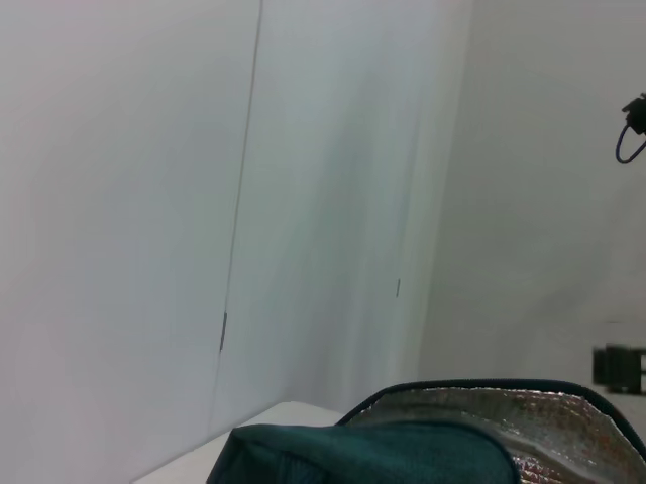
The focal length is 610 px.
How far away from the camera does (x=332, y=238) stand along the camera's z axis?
0.833 meters

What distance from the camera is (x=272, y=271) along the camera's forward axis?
69.6 cm

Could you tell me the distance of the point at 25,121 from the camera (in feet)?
1.255

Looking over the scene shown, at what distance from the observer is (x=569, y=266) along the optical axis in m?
1.227

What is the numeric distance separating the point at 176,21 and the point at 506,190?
0.929m

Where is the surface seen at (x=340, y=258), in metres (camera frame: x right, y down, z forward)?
(0.034, 0.020, 0.869)

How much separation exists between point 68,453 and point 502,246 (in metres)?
1.003

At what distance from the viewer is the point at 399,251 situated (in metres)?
1.103

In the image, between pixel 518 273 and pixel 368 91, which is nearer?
pixel 368 91

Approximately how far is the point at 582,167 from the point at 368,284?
540mm

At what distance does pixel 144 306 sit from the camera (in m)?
0.510

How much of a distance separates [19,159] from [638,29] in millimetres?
1189

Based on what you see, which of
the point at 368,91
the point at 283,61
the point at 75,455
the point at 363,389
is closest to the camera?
the point at 75,455

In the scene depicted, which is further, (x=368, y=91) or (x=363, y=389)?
(x=363, y=389)

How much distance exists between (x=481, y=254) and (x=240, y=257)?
0.783 metres

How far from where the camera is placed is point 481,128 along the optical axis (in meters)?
1.290

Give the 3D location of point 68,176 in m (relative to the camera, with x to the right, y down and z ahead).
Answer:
(-0.168, -0.046, 0.419)

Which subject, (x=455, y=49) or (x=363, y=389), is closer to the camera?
(x=363, y=389)

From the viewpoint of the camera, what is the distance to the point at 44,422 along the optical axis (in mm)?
436

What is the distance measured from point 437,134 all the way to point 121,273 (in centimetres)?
85.8

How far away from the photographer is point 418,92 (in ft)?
3.474

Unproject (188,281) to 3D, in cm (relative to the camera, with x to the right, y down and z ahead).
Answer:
(-11.7, 3.4, 55.8)

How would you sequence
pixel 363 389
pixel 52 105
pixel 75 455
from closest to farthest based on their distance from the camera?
pixel 52 105 → pixel 75 455 → pixel 363 389
